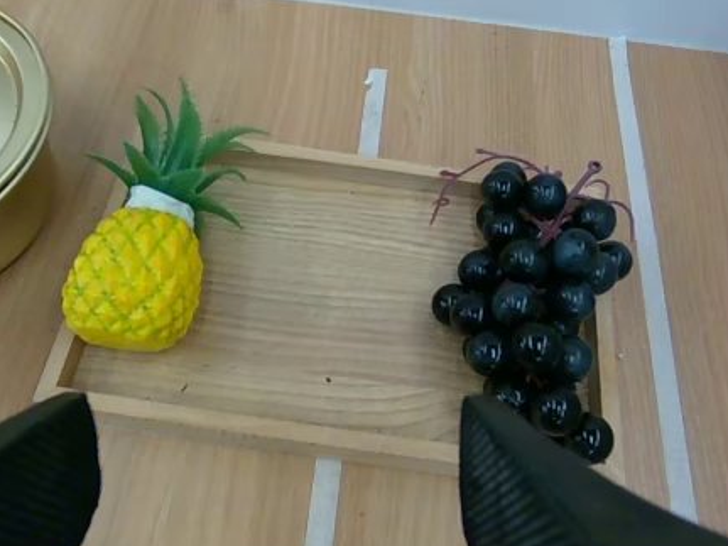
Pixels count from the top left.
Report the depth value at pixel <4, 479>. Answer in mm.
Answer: It's 87 mm away.
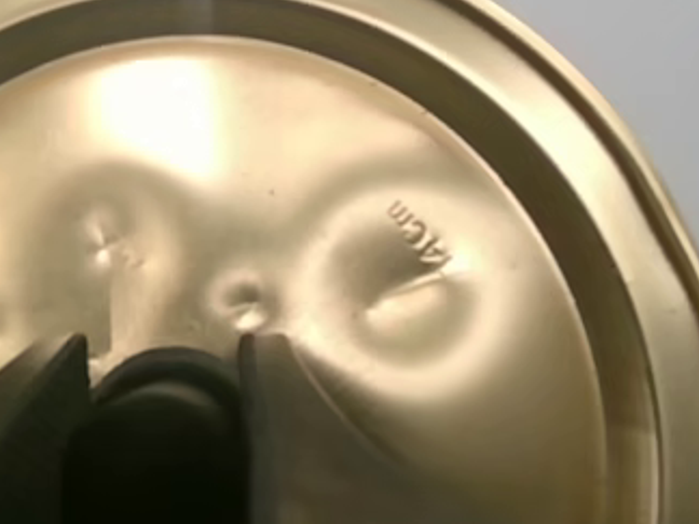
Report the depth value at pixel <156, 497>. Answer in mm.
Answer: It's 116 mm away.
